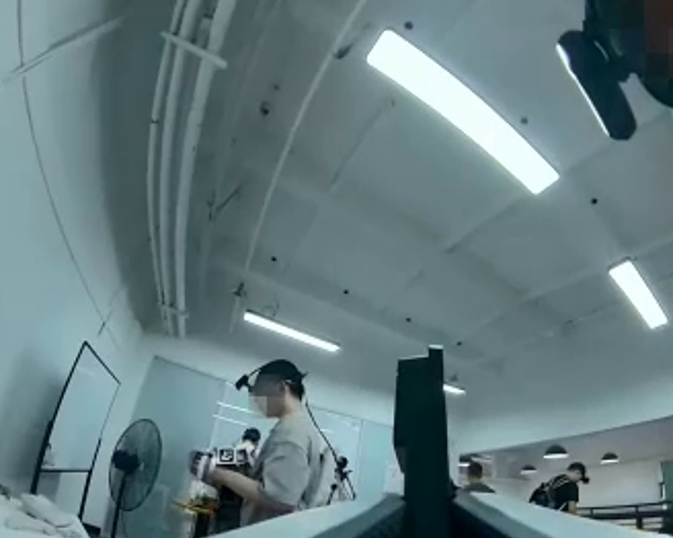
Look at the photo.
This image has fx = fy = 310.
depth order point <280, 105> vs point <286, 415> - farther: point <280, 105>
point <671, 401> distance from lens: 205 centimeters
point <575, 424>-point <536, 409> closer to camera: point <575, 424>
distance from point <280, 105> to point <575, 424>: 518 centimeters
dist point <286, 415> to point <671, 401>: 431 centimeters
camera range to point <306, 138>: 289 centimeters
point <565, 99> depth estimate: 183 centimeters
